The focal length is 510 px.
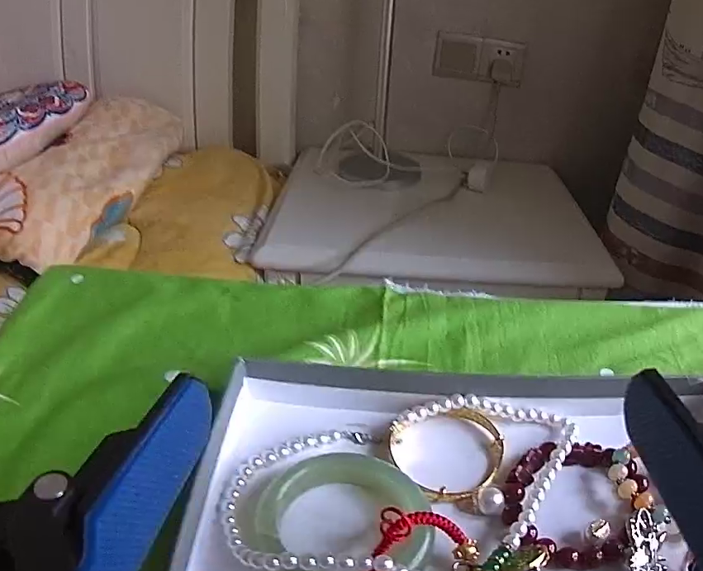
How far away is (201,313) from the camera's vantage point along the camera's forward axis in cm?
34.4

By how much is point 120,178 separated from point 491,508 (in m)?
0.740

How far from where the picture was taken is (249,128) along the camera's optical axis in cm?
96.6

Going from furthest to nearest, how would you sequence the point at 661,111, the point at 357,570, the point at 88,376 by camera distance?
the point at 661,111
the point at 88,376
the point at 357,570

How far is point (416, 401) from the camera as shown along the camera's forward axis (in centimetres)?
27.1

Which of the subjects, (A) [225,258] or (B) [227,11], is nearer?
(A) [225,258]

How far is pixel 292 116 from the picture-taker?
3.060 feet

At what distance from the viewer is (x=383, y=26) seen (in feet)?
2.630

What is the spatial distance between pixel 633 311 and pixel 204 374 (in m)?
0.313

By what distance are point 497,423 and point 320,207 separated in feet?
1.871

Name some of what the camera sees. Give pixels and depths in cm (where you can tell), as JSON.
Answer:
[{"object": "white nightstand", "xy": [445, 239], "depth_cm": 72.2}, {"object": "green patterned cloth", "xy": [90, 338], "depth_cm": 31.5}, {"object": "gold bangle", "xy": [396, 437]}, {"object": "jade bangle", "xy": [338, 470]}, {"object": "pearl necklace", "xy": [253, 467]}]

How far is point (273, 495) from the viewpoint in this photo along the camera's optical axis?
21.4cm

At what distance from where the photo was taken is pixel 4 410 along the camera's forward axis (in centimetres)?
25.4

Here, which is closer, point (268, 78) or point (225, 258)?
point (225, 258)

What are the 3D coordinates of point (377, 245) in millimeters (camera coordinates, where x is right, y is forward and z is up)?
(36, 703, 56)

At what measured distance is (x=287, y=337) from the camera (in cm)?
33.0

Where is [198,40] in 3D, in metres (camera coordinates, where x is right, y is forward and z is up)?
(-0.303, 0.856, 0.452)

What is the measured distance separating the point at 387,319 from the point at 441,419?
0.087m
